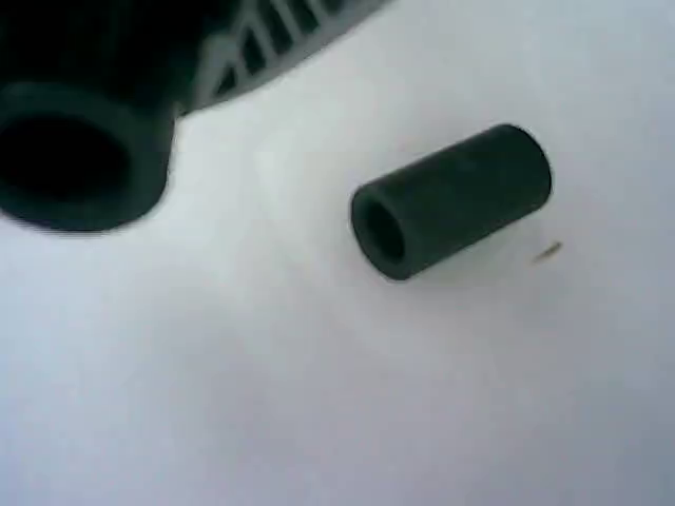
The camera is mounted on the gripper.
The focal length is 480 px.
[request] Could you estimate how far the point at 515,119 is from the camera, in centimetres?
[reply] 16.8
